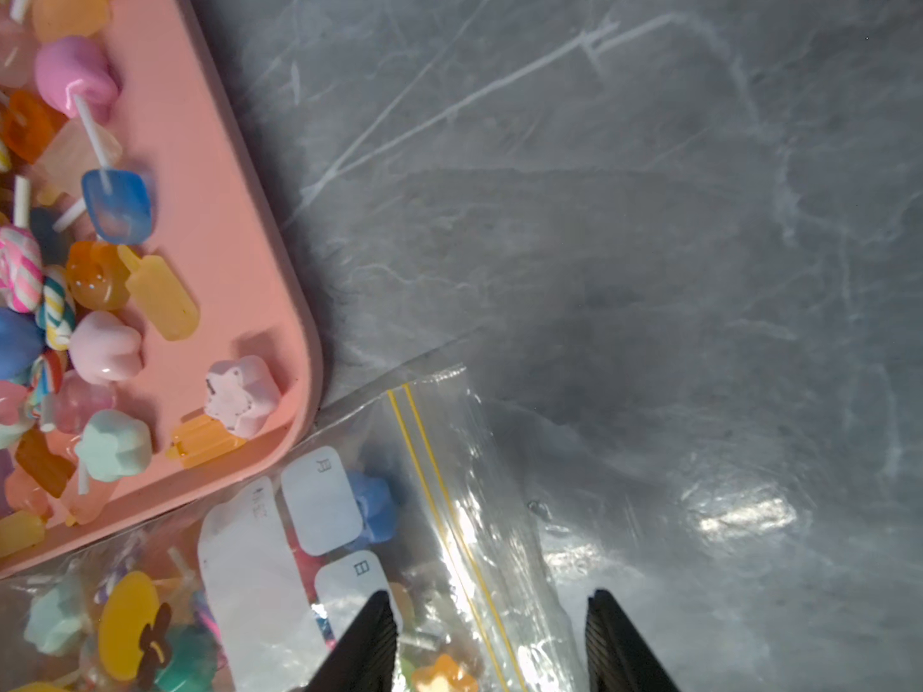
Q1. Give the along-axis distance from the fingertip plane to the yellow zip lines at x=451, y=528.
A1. The forward distance from the fingertips along the gripper's pointing direction to the yellow zip lines at x=451, y=528 is 4.0 cm.

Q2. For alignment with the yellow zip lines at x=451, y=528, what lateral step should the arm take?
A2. Taken left-right from the claw, the yellow zip lines at x=451, y=528 are located 1.3 cm to the left.

